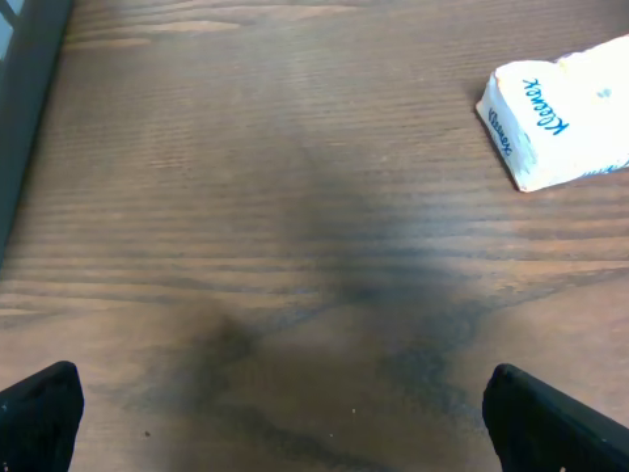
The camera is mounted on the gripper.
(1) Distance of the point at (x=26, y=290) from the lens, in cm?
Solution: 19.7
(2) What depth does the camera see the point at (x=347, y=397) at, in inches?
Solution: 6.5
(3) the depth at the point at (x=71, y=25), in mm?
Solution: 285
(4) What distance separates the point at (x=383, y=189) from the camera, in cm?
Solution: 20.4
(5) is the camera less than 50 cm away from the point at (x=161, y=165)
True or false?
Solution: True
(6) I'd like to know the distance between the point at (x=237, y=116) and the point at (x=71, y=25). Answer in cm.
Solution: 16.2
